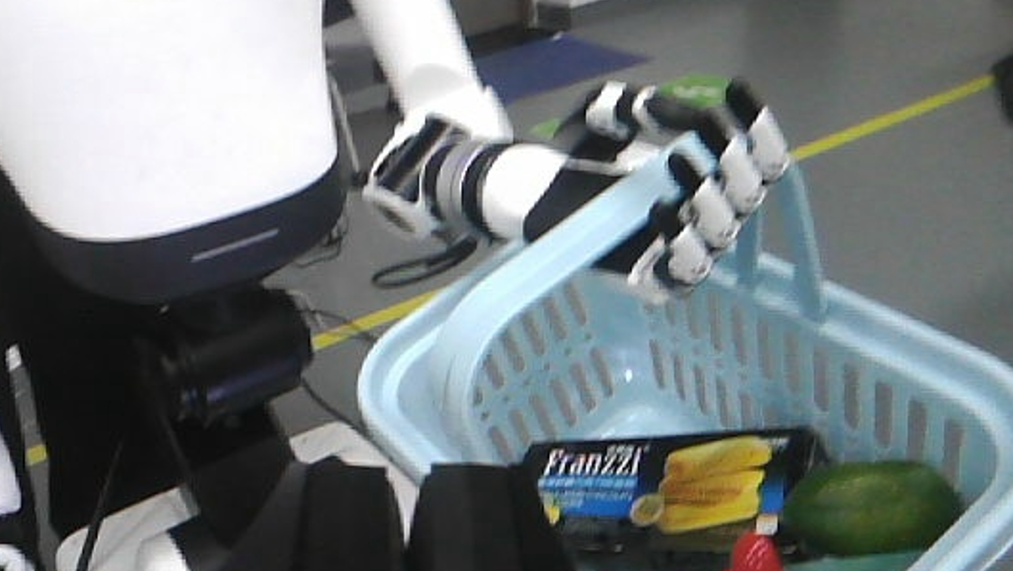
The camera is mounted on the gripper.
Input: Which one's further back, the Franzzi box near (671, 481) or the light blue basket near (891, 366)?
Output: The Franzzi box.
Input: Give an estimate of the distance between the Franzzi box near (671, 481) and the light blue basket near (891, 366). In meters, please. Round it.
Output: 0.14 m.
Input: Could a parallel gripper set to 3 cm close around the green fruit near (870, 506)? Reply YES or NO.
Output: NO.
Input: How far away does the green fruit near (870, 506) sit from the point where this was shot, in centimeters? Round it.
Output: 47 cm.
